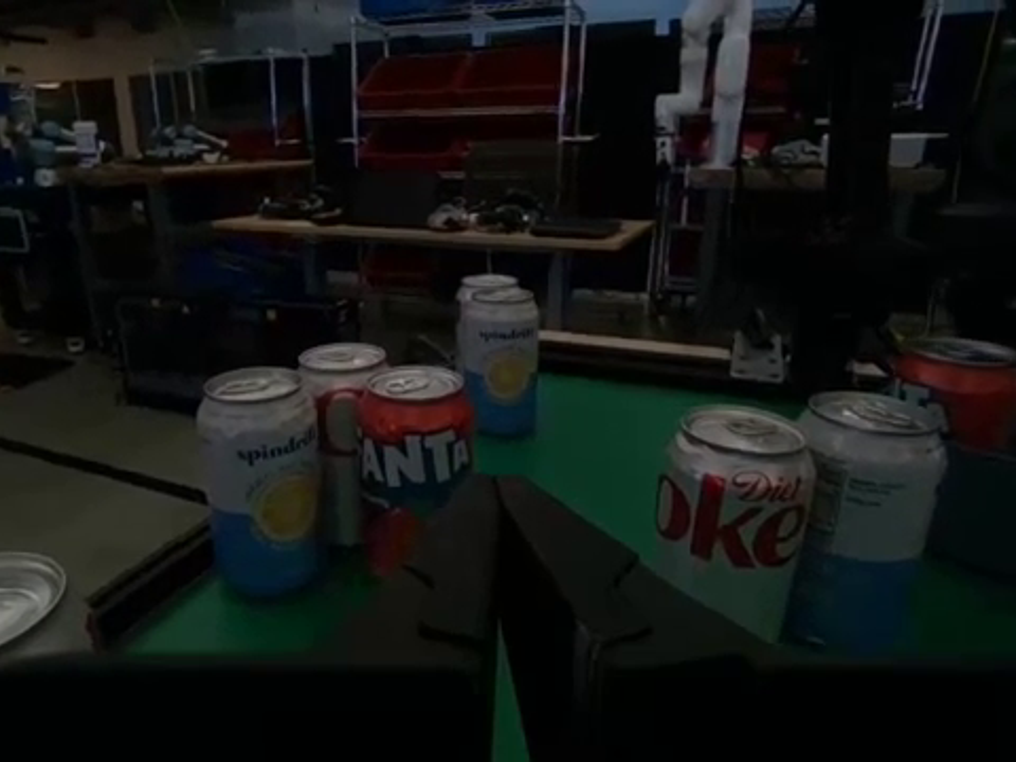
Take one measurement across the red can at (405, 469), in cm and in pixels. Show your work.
Real size ~ 6.0 cm
Edges: (360, 471), (470, 468)
Apparent size = sqrt((470 - 360)**2 + (471 - 468)**2) = 110 px
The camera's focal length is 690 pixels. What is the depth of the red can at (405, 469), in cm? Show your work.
Depth = focal length * real size / apparent size = 690 * 6.0 / 110 = 37.6 cm
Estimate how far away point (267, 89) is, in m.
4.392
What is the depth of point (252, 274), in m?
3.326
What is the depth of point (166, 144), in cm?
394.2
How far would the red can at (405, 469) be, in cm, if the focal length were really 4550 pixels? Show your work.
Depth = focal length * real size / apparent size = 4550 * 6.0 / 110 = 248.2 cm
